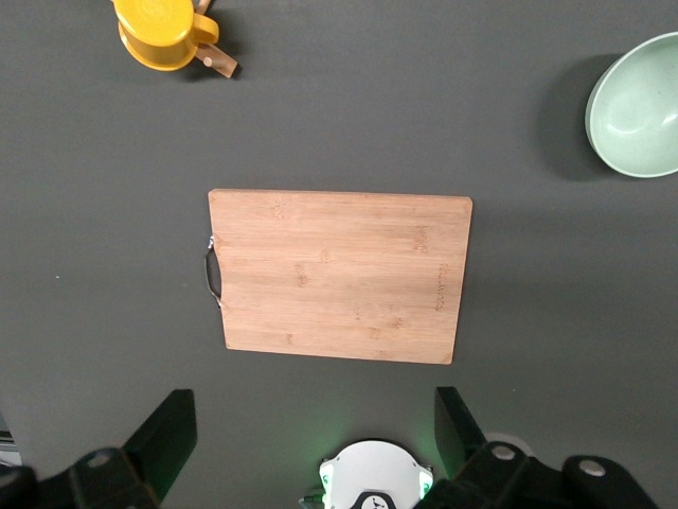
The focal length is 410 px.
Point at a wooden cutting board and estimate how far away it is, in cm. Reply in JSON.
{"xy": [333, 275], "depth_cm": 54.8}
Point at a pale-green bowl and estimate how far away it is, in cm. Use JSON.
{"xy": [631, 108], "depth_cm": 44.3}
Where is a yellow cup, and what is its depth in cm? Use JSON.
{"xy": [163, 32], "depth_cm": 37.7}
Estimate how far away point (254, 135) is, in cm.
50.2
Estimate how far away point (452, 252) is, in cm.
52.0
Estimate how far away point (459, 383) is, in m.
0.60
